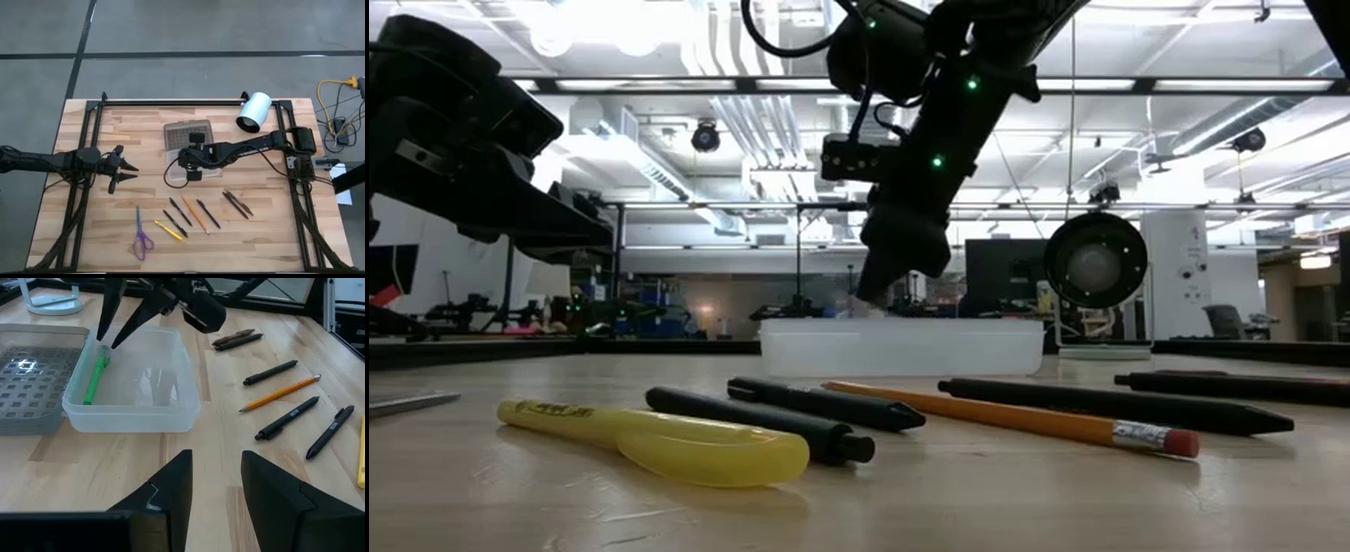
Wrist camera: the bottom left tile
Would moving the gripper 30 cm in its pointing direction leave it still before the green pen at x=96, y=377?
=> no
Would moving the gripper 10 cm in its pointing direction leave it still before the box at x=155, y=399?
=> yes
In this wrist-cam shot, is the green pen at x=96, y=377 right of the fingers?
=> no
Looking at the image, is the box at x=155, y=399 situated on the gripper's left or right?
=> left
